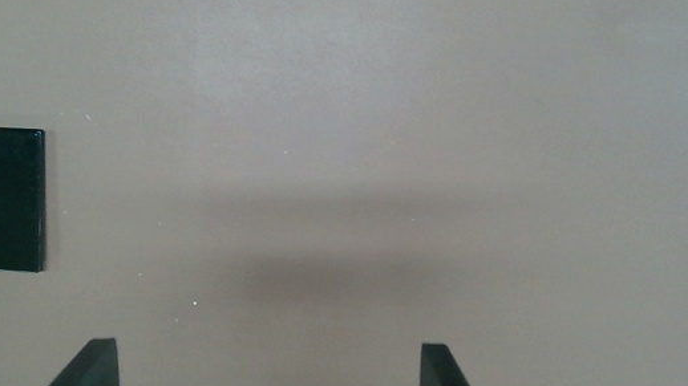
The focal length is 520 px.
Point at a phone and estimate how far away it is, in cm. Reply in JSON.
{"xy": [8, 196], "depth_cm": 55.0}
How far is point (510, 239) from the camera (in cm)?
56.4
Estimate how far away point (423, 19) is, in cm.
53.7
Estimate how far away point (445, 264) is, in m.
0.57
